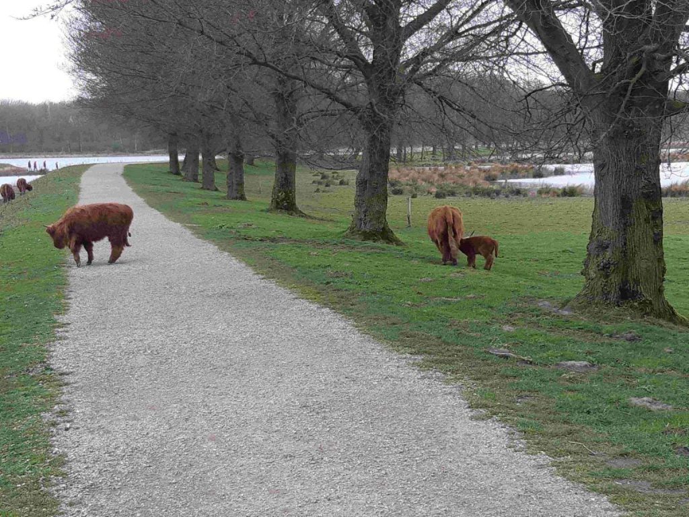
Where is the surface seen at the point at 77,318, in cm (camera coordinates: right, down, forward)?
(-346, 78, 955)

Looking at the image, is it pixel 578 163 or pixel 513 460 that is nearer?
pixel 513 460

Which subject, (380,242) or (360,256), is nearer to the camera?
(360,256)

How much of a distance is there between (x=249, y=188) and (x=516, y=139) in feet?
137

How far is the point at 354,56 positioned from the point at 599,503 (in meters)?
12.9

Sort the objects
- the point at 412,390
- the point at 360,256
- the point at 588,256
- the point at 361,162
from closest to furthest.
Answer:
the point at 412,390, the point at 588,256, the point at 360,256, the point at 361,162

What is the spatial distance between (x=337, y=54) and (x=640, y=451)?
11.6 m

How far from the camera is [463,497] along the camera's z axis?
435cm

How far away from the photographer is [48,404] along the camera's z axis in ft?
20.3

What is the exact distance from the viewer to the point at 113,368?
729 centimetres

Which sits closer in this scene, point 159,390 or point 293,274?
point 159,390

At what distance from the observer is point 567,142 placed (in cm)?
930

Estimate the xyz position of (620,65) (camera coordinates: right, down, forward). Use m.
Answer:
(3.42, -2.39, 9.13)

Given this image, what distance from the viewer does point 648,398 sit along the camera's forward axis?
632cm

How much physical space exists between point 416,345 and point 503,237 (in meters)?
17.3

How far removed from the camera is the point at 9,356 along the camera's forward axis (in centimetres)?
779

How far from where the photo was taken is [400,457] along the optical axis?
497 centimetres

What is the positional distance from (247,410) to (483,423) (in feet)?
6.16

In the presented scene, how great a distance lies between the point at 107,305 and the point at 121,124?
119 feet

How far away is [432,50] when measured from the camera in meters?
13.6

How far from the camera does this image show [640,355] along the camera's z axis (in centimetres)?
793

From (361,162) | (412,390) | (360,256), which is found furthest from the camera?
(361,162)

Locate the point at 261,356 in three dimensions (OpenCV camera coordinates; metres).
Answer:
(-0.86, 1.02, 7.64)
